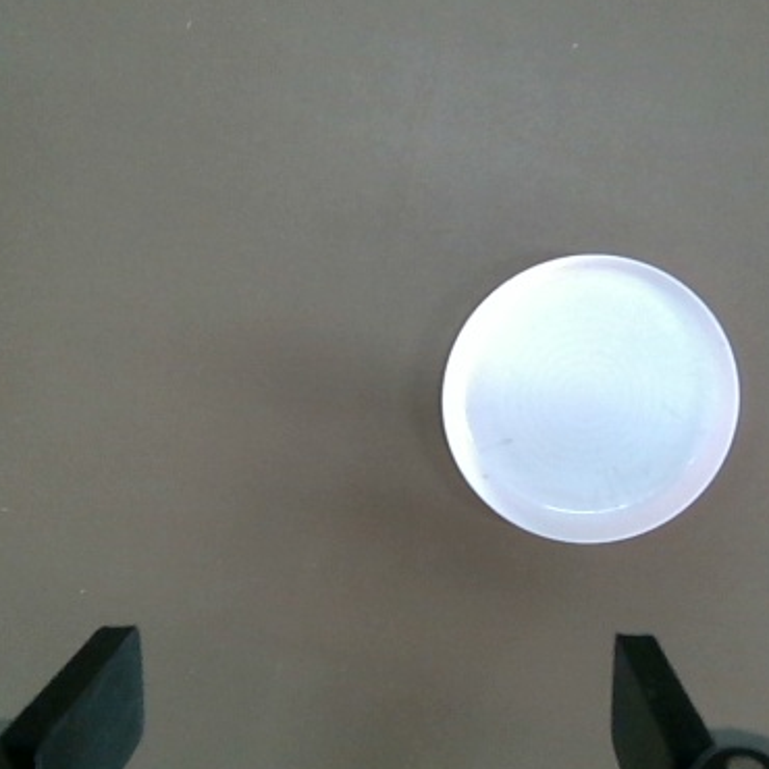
Straight-line distance, gripper fingertips to the plate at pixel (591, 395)? (Unit: cm) Roughly is fine. Leave out the unit.
38
